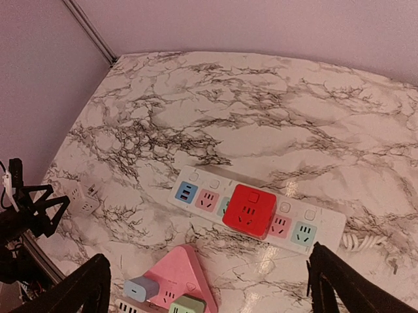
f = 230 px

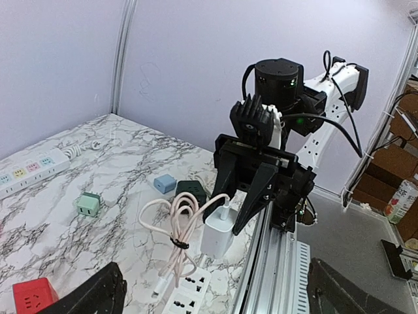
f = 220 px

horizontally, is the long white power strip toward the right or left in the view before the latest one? right
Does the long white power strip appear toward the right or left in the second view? left
